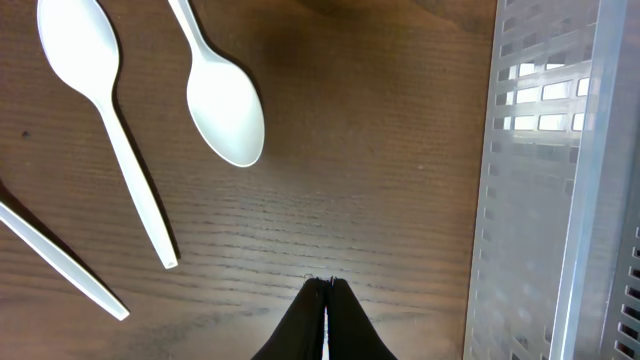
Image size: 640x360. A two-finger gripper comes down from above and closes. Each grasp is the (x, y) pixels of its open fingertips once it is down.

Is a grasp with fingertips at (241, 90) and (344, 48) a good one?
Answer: No

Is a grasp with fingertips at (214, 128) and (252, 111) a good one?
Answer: No

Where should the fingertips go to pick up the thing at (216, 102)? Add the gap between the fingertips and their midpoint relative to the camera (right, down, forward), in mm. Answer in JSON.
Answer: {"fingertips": [[172, 115], [268, 70]], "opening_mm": 59, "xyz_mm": [-57, -49, 183]}

